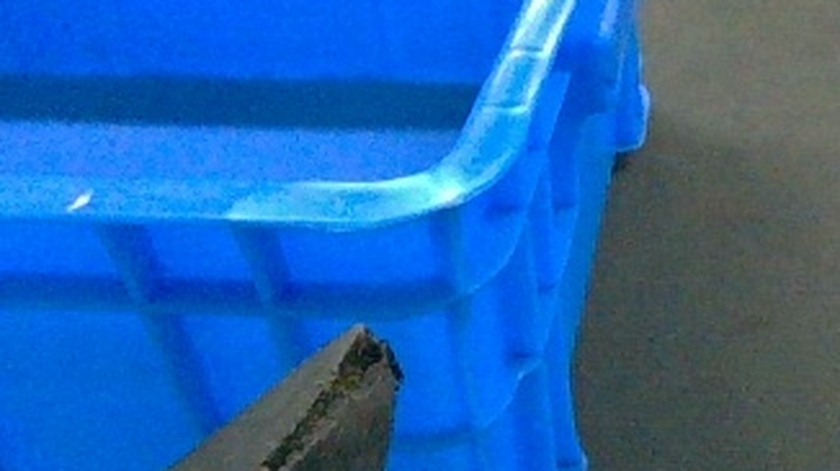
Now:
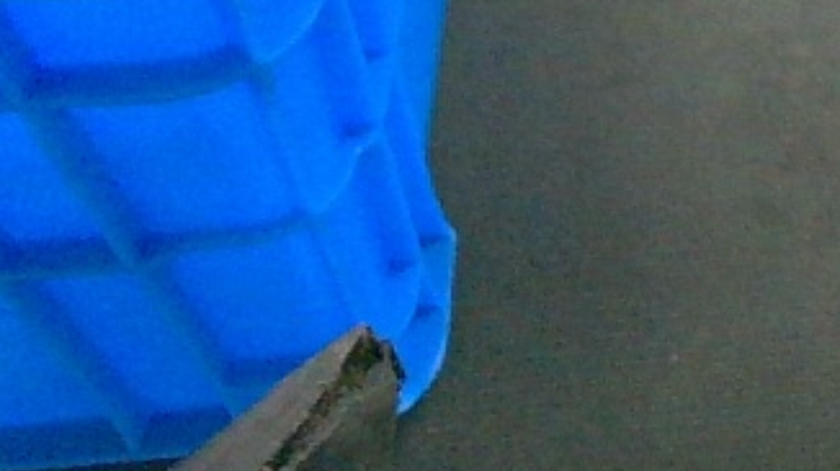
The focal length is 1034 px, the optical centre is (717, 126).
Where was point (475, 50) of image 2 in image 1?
[619, 285]
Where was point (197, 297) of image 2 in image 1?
out of view
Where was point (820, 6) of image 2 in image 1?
out of view
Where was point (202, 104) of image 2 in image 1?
[408, 324]
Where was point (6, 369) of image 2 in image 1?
out of view
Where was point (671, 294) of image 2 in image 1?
out of view
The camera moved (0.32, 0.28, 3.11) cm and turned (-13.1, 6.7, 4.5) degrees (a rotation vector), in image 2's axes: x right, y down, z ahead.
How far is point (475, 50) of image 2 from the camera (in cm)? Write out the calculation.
Same point in image 1: (619, 285)
Lens distortion: small
Without the rotation = (619, 285) rotated by (13.1, -6.7, -4.5) degrees = (500, 60)
Parallax in x = 500 - 475 = 25 px
Pixels from centre = 500 - 717 = -217 px
Depth = (focal length · move right - pixels from centre · move ahead) / parallax = (1034 · 0.32 - (-217) · 3.11) / 25 = (330.88 - (-674.87)) / 25 = 1005.75 / 25 = 40.2 cm
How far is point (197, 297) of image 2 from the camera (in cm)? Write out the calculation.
Same point in image 1: out of view, so can't triangulate
Estimated depth ≈ 23.0 cm
